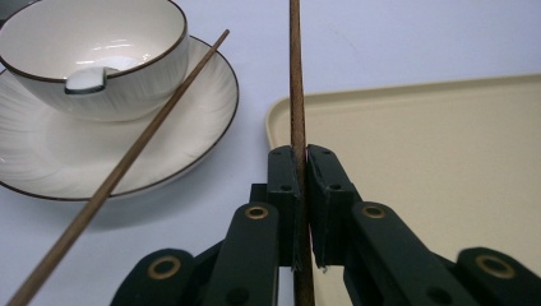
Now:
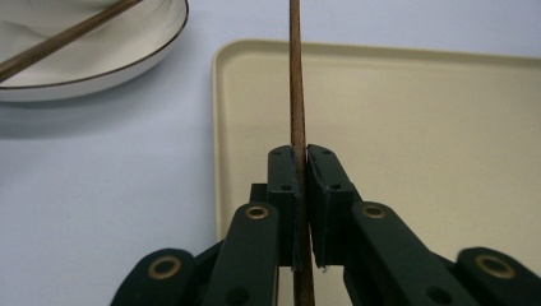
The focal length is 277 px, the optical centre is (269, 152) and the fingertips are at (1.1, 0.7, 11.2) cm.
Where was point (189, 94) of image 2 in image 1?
[250, 158]
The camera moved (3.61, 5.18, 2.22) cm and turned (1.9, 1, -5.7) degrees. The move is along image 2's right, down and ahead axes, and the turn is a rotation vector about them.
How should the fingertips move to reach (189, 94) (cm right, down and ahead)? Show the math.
In image 1: (250, 158)
Lens distortion: small
Corrected for the turn = (250, 158) rotated by (-1.9, -1, 5.7) degrees = (244, 165)
Disparity in y = 165 - 94 = 71 px
Pixels from centre = 165 - 152 = 13 px
Depth = (focal length * move down - pixels from centre * move ahead) / disparity = (277 * 5.18 - 13 * 2.22) / 71 = (1434.86 - 28.86) / 71 = 1406 / 71 = 19.8 cm
Right of the camera = (x - centre x) * depth / focal length = (189 - 269) * 19.8 / 277 = -5.7 cm
Down from the camera = (y - centre y) * depth / focal length = (94 - 152) * 19.8 / 277 = -4.1 cm
From the fingertips = (right, down, depth) - fingertips = (-5.7, -4.1, 19.8) - (1.1, 0.7, 11.2) = (-6.8, -4.8, 8.6) cm
If I closed now, would that point be between the fingertips? no
